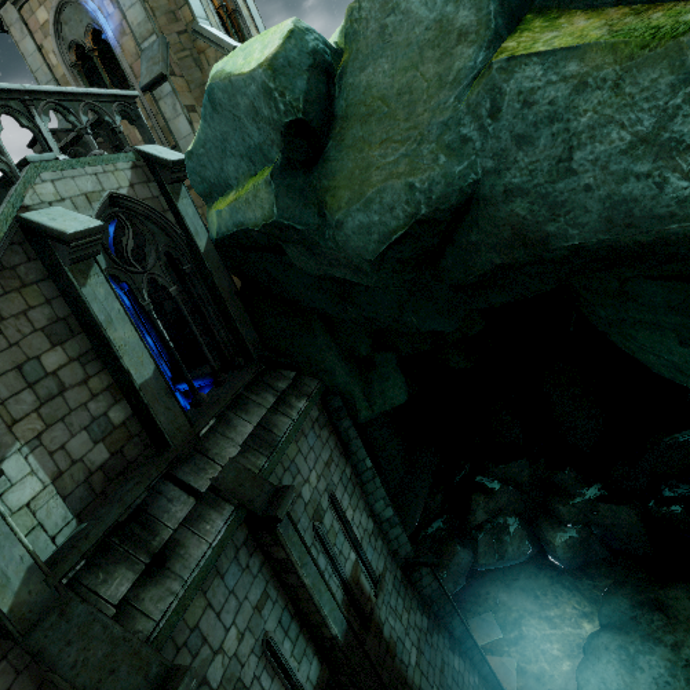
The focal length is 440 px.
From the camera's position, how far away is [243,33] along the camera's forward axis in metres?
14.2

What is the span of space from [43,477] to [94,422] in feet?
3.54

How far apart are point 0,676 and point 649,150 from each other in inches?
343

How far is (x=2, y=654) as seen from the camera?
535 cm

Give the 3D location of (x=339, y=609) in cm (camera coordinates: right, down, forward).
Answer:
(-15, 521, 913)

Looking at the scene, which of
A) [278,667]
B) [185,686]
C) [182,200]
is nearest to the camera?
[185,686]

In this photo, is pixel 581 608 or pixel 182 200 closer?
pixel 182 200

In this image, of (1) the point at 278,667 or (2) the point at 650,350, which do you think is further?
(2) the point at 650,350

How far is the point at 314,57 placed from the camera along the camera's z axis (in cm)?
492

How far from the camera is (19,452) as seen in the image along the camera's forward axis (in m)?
5.93

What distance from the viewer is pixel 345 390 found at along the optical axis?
1143cm

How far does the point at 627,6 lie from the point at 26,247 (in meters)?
8.07

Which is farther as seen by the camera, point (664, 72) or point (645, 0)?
point (645, 0)

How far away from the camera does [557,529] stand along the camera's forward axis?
20.2 metres

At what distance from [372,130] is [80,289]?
5125 millimetres

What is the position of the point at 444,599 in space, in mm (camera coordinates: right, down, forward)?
(2906, 7590, 14021)

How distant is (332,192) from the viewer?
227 inches

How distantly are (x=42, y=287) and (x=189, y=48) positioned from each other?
30.5ft

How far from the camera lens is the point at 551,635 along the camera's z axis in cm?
1782

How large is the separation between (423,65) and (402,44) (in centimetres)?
37

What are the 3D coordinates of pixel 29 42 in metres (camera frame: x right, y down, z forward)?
(-9.83, -9.44, 12.48)

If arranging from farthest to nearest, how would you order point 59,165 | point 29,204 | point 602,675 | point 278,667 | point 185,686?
point 602,675, point 278,667, point 59,165, point 29,204, point 185,686

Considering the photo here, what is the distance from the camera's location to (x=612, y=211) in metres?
3.95
